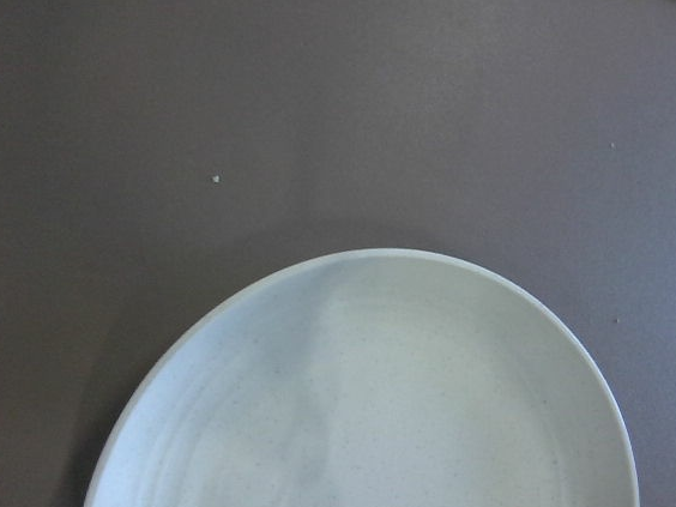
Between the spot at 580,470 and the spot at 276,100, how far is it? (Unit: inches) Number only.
7.6

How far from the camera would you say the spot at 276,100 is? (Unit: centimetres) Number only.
21.8

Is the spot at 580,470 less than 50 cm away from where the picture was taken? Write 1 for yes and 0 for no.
1

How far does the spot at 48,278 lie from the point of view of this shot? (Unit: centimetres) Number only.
18.9

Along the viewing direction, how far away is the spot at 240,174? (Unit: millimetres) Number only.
211

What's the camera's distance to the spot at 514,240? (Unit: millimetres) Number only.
240

